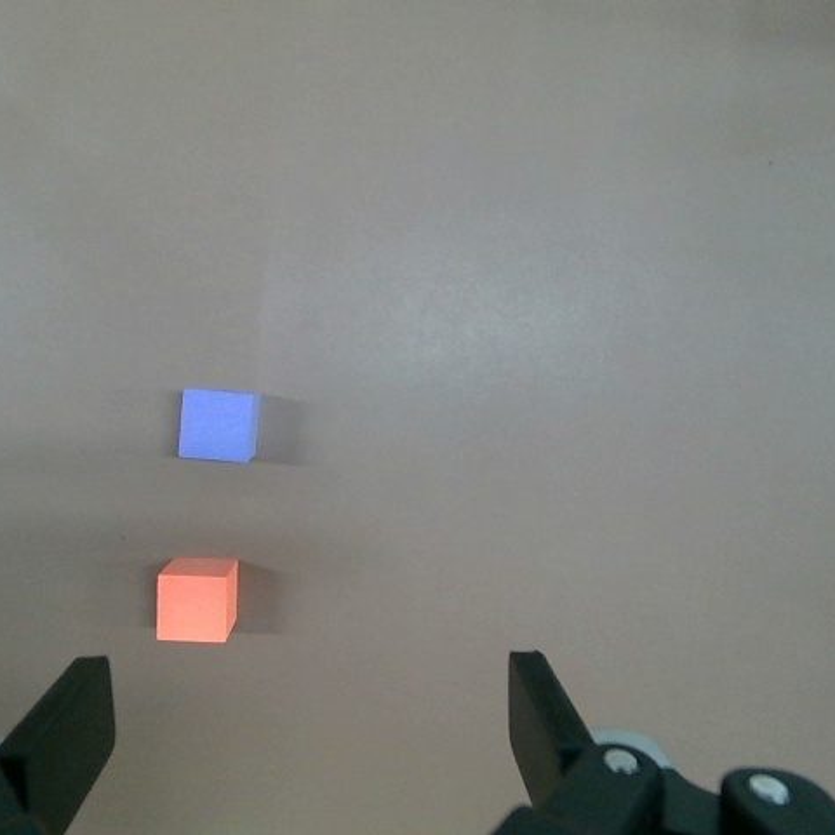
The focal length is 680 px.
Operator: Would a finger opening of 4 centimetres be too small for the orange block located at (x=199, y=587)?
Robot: Yes.
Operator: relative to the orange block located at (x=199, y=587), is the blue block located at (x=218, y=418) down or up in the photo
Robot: Up.
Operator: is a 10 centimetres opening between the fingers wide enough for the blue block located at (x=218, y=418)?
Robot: Yes.
